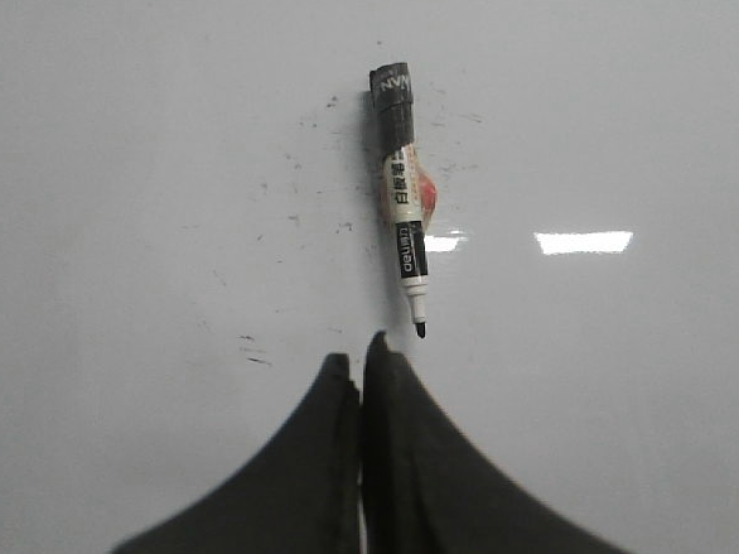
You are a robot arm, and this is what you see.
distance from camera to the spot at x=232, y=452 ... 13.3 in
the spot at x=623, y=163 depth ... 13.2 in
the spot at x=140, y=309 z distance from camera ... 13.2 in
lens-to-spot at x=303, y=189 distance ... 13.2 in
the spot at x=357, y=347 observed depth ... 13.2 in
